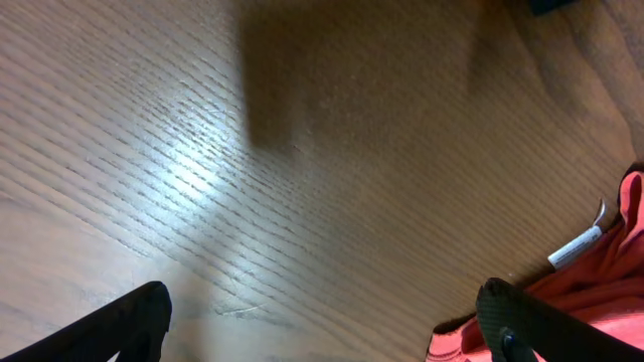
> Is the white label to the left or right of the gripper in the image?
right
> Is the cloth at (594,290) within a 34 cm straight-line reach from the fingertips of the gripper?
yes
